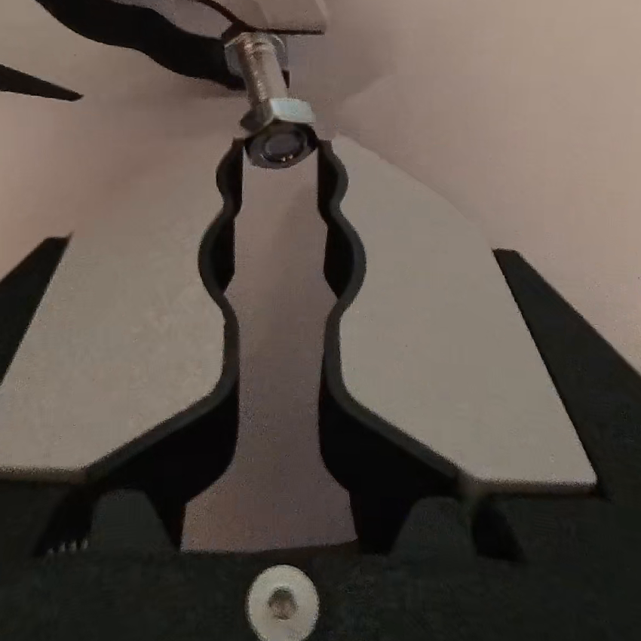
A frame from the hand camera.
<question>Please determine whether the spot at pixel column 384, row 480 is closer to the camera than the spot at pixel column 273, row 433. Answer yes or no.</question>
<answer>yes</answer>
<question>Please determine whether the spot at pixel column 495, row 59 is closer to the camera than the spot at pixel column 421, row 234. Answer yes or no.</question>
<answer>no</answer>
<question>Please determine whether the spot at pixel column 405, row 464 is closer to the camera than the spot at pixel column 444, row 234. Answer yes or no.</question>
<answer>yes</answer>
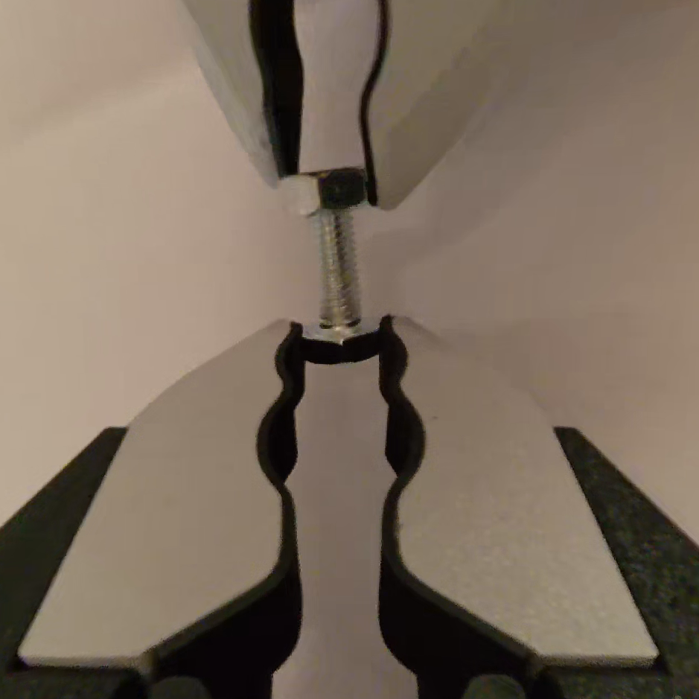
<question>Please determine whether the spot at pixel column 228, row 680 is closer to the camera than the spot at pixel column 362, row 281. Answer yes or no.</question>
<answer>yes</answer>
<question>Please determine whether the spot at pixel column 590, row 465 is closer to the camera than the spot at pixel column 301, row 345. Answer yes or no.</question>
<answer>yes</answer>
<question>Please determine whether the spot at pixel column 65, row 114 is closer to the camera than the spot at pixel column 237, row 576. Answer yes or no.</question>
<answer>no</answer>
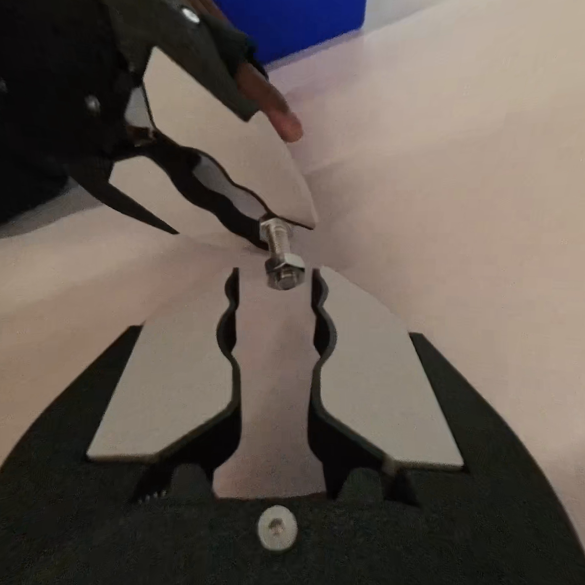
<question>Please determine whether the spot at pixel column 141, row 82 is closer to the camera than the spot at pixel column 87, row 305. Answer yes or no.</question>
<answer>yes</answer>
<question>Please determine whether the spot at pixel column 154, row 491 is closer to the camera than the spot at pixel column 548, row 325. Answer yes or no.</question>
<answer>yes</answer>
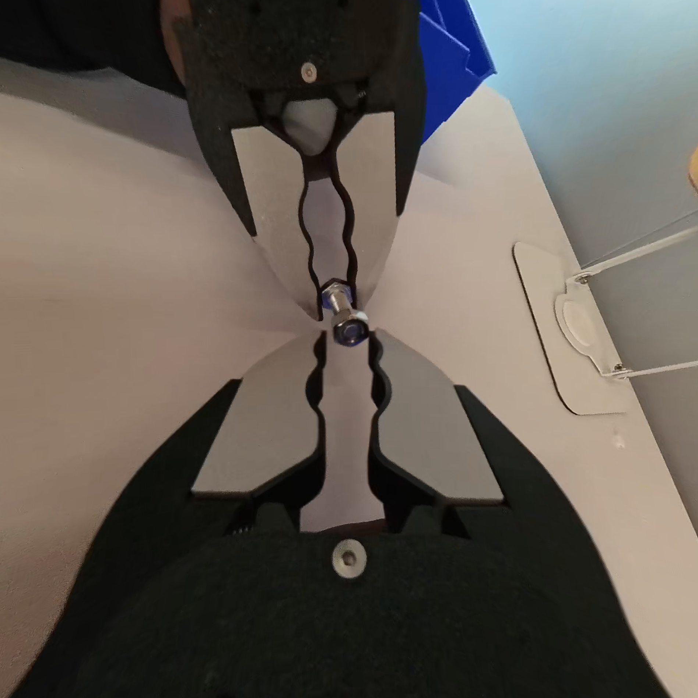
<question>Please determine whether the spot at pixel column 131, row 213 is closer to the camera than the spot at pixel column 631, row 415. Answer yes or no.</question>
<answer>yes</answer>
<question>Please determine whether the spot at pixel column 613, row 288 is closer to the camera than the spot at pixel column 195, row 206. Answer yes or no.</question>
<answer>no</answer>
